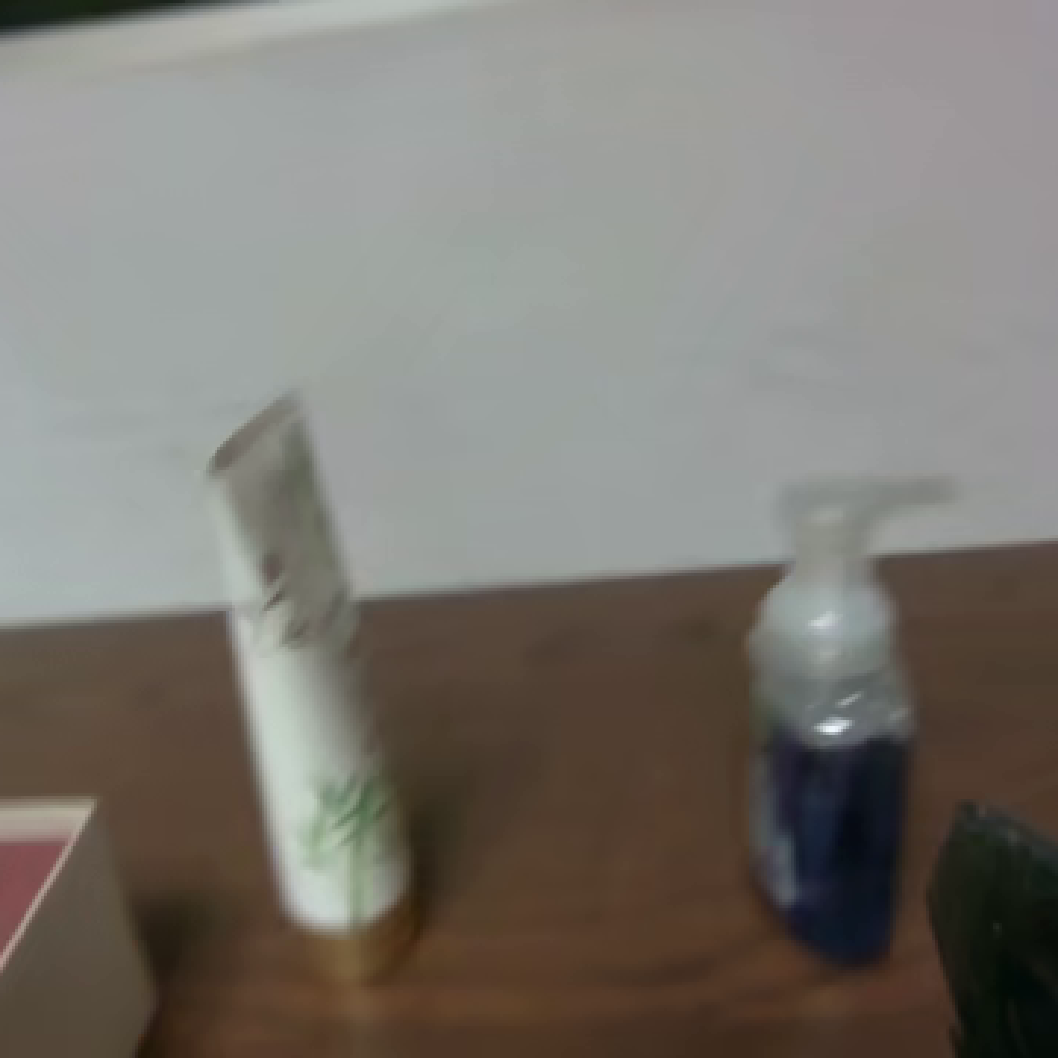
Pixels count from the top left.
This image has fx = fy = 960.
Would you mind estimating how wide the white Pantene tube is in metres?
0.040 m
